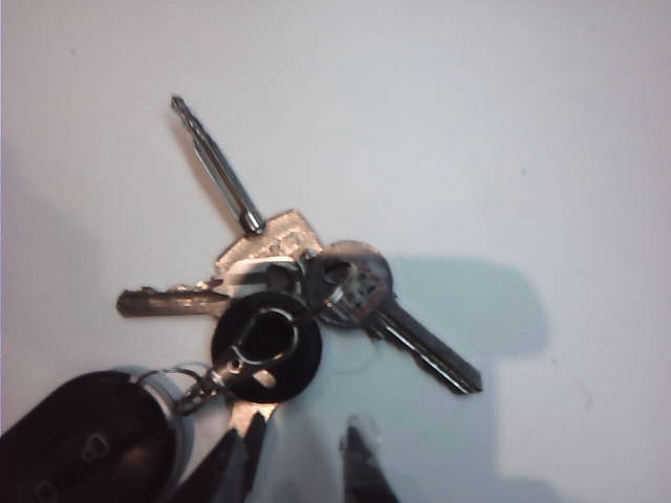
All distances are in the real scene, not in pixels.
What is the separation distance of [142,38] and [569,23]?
132mm

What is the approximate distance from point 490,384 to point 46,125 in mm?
143

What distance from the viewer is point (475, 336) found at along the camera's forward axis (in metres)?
0.13

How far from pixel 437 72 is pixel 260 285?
83 mm

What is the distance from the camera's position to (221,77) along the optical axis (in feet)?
0.47

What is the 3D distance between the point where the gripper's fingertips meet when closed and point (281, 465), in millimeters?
28

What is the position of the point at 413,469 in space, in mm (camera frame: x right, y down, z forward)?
(18, 54, 118)

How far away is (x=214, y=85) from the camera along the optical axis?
0.14m

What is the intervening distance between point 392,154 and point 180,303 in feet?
0.23

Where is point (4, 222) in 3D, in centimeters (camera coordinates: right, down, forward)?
(-9.3, -0.8, 13.2)

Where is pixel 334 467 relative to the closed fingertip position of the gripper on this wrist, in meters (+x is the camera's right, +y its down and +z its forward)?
(0.007, 0.016, 0.022)

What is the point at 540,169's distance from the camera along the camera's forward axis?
13.7 centimetres

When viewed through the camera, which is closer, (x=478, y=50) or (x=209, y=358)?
(x=209, y=358)

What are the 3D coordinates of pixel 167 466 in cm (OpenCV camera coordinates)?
(-4.0, 5.0, 11.0)

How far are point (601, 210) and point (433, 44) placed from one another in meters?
0.07

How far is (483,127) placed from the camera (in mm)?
140

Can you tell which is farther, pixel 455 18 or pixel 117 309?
pixel 455 18

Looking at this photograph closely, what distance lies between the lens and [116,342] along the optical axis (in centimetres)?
12.5

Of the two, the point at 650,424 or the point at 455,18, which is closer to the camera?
the point at 650,424

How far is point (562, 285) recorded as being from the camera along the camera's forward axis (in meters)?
0.13

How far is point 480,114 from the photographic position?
0.462 feet

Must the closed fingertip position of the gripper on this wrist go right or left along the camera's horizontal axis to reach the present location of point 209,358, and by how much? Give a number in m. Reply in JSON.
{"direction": "left", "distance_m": 0.025}

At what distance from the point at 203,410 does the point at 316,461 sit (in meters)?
0.03

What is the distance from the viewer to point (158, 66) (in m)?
0.14
